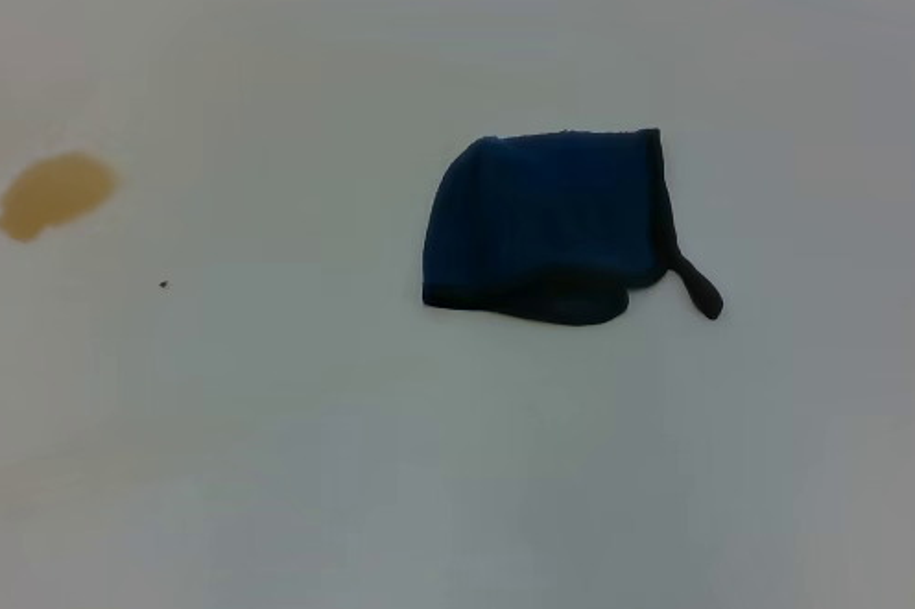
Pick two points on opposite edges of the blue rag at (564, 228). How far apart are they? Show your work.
Actual size ≈ 13.4 cm
Endpoints: (427, 232), (674, 226)
Size in the image = √((674 − 427)² + (232 − 226)²) = 247 px
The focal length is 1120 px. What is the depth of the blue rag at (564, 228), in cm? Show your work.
Depth = focal length × actual size / size in the image = 1120 × 13.4 / 247 = 60.8 cm
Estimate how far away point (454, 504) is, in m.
0.53
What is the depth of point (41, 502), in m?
0.53
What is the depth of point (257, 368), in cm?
57.2
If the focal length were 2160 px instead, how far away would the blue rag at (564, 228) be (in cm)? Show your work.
Depth = focal length × actual size / size in the image = 2160 × 13.4 / 247 = 117.2 cm
